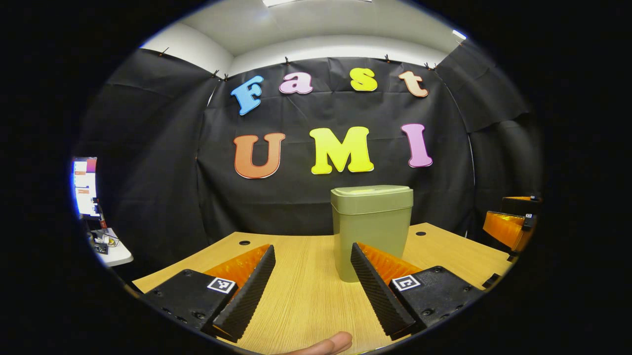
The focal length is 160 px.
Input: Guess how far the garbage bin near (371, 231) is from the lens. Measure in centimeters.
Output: 30.0 cm
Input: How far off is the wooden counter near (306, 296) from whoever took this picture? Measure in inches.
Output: 10.8 in
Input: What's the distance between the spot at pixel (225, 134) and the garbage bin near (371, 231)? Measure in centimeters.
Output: 90.6 cm
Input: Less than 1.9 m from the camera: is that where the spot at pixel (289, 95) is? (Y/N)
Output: Y
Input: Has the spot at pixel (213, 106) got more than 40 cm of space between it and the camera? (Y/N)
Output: Y
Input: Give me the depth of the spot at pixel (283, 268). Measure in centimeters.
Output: 40.0 cm
